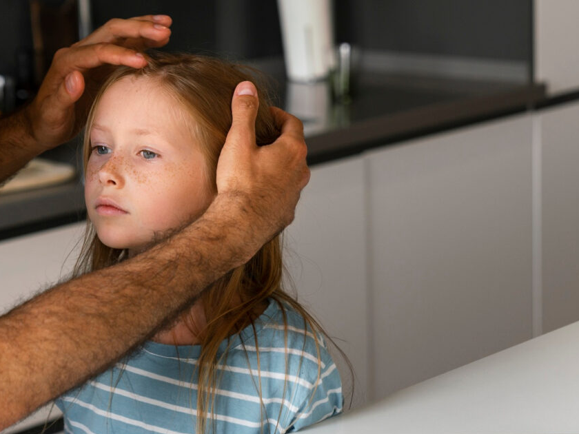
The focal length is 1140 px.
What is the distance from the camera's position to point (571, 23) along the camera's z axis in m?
2.98

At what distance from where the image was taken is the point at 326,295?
8.14 feet

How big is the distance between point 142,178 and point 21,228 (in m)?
0.76

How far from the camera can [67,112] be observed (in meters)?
1.43

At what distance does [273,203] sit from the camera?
113cm

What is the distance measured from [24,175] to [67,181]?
0.10 metres

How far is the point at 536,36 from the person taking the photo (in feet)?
9.45

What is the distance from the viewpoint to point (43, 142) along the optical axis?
1.47 m

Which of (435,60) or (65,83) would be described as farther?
(435,60)

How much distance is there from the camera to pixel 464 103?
2.66 metres

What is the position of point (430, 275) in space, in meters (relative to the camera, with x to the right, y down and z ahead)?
(0.33, 0.14, 2.73)

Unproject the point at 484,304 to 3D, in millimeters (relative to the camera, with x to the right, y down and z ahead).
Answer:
(482, 216, 2882)

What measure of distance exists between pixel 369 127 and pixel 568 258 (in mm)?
901

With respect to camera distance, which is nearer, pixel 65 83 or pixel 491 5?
pixel 65 83

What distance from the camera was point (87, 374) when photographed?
996mm

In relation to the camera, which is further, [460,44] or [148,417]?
[460,44]

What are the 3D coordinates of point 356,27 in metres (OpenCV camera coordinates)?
(0.19, -0.53, 3.20)

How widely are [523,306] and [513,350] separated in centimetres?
180

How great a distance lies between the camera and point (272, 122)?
4.47ft

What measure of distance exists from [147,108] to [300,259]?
1.13m

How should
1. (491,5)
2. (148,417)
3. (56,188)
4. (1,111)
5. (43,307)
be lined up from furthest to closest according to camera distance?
(491,5), (1,111), (56,188), (148,417), (43,307)

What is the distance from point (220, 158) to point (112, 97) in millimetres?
228

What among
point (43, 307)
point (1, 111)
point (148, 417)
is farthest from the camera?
point (1, 111)
